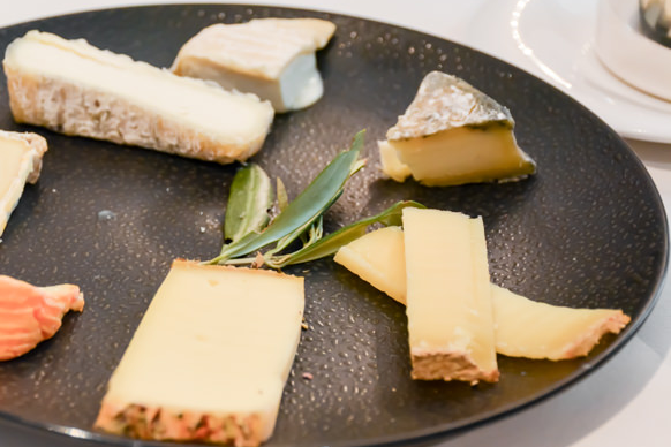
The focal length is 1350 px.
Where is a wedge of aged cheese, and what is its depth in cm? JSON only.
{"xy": [509, 308], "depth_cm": 36.3}
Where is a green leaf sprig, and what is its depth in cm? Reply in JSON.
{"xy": [293, 216], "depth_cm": 40.6}
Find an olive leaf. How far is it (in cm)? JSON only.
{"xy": [301, 206], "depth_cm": 40.8}
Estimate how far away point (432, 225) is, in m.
0.377
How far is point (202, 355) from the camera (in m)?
0.344
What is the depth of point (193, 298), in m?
0.361
